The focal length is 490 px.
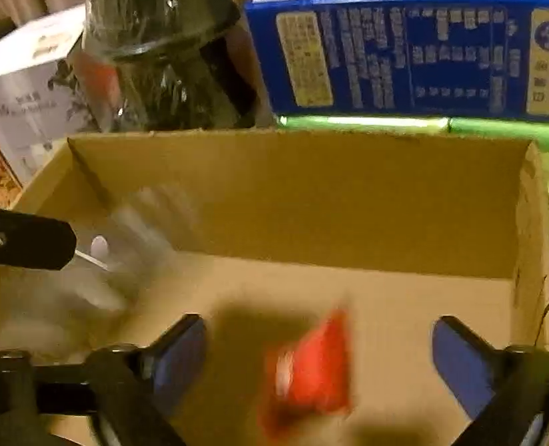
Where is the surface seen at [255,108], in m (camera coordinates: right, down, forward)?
(-0.016, -0.091, 0.390)

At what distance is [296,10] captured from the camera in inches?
11.85

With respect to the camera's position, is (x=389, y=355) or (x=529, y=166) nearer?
(x=529, y=166)

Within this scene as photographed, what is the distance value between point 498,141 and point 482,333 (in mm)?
130

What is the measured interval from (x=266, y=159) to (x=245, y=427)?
0.172 metres

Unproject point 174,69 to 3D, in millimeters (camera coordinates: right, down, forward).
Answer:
(-72, -107, 336)

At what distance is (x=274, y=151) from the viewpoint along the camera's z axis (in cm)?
31.1

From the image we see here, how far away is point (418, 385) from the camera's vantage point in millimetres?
291

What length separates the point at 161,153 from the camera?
0.340 metres

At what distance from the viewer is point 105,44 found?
1.051 feet

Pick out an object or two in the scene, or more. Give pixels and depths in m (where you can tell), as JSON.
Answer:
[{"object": "open cardboard box", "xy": [294, 171], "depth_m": 0.319}, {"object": "blue box", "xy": [461, 58], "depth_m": 0.287}, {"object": "small red packet", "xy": [311, 374]}, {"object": "wooden lid", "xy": [161, 24], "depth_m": 0.310}]

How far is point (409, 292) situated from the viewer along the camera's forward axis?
0.341 meters

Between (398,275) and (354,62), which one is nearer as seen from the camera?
(354,62)

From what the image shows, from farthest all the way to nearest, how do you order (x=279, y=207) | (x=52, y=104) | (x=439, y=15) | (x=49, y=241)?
(x=52, y=104) → (x=279, y=207) → (x=439, y=15) → (x=49, y=241)

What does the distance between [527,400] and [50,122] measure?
426 mm

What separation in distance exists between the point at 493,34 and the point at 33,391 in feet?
0.971

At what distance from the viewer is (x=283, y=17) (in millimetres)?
308

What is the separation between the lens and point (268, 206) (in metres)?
0.347
